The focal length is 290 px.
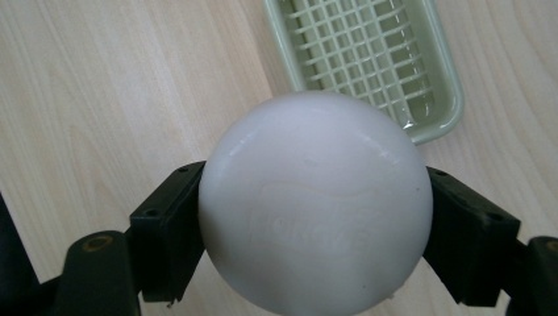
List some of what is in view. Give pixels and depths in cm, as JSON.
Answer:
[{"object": "white rounded soap bar", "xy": [315, 201], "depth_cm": 6.7}, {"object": "soap dish", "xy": [375, 60], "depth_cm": 17.1}]

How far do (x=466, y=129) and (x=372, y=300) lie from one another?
159mm

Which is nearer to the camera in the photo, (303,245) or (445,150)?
(303,245)

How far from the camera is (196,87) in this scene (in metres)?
0.193

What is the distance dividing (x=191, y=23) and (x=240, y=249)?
0.171 m

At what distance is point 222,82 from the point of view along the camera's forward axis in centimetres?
19.1

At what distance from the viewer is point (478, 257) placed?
0.065 m

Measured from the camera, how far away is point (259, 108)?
2.82 inches

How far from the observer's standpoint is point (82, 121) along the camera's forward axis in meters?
0.198

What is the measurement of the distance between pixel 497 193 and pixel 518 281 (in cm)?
15.3

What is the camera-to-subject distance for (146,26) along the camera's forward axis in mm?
192

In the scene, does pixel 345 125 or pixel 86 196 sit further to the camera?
pixel 86 196

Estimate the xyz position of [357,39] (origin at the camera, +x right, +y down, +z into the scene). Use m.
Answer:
(0.047, -0.071, 0.171)

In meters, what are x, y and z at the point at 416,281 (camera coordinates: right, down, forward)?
(0.093, 0.083, 0.192)

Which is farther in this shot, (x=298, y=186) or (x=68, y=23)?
(x=68, y=23)

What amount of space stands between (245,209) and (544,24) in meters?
0.224

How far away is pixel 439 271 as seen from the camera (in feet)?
0.255

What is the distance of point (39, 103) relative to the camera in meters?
0.199
